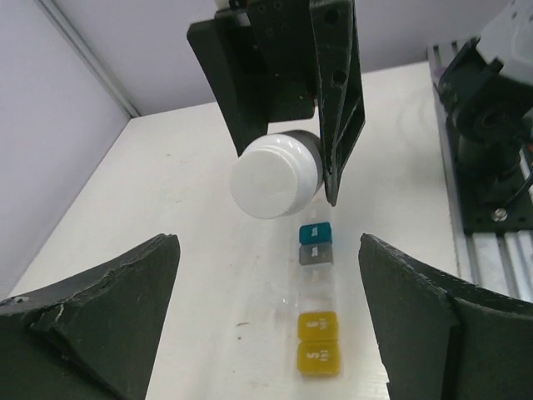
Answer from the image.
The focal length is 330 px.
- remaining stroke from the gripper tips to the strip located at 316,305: 6.6 centimeters
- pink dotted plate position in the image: not in view
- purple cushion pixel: no purple cushion in view
